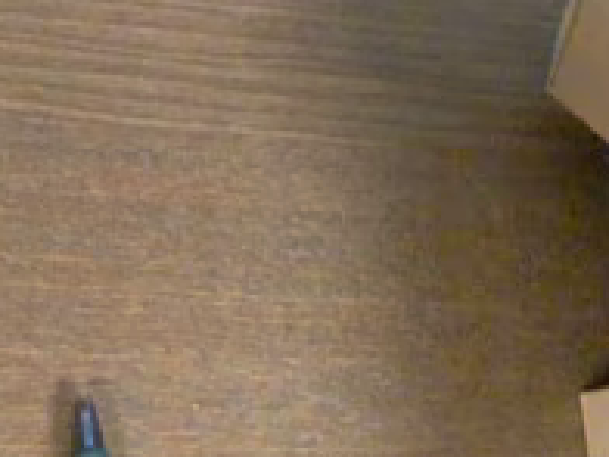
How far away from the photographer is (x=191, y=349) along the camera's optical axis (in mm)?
306

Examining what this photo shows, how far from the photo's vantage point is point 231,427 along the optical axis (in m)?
0.30

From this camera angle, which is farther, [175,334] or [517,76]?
[517,76]

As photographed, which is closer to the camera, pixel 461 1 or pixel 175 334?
pixel 175 334

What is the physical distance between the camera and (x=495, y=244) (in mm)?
350

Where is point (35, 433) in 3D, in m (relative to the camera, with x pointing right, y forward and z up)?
(-0.077, 0.283, -0.059)

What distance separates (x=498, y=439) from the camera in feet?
1.09

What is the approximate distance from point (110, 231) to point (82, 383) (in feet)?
0.16

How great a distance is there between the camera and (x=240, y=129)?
0.33 meters

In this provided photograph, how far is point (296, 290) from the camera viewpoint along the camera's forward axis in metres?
0.32

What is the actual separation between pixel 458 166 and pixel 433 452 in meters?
0.09

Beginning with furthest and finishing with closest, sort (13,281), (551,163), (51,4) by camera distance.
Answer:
1. (551,163)
2. (51,4)
3. (13,281)

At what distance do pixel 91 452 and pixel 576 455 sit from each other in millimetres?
153

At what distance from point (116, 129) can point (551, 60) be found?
0.15 m

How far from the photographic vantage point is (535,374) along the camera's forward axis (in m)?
0.34

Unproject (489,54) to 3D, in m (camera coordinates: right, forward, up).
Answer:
(0.059, 0.370, 0.058)

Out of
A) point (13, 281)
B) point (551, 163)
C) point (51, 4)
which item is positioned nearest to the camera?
point (13, 281)

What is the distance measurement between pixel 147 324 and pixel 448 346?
0.314 feet

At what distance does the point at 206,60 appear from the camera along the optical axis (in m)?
0.34

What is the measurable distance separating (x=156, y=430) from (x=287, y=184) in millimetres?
90

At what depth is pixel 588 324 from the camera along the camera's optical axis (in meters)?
0.35

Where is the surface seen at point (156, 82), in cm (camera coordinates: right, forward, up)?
(-4.8, 32.8, 4.7)

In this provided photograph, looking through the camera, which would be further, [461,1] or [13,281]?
[461,1]
